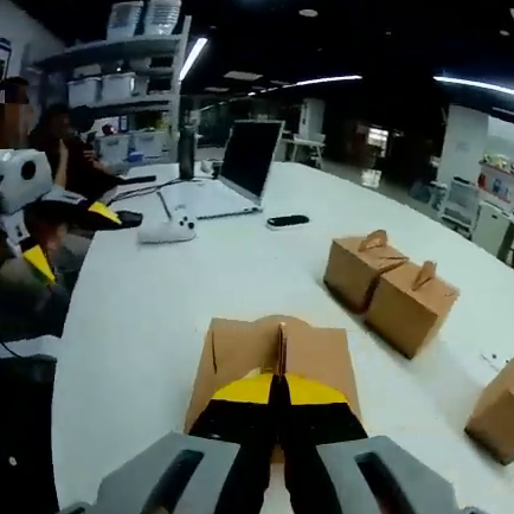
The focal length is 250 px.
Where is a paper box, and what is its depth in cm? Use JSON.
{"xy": [358, 261], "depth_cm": 34.9}
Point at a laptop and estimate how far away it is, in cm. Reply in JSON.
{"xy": [233, 193], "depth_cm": 79.7}
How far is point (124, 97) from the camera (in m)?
1.380
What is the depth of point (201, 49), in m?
3.114
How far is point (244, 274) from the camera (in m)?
0.425
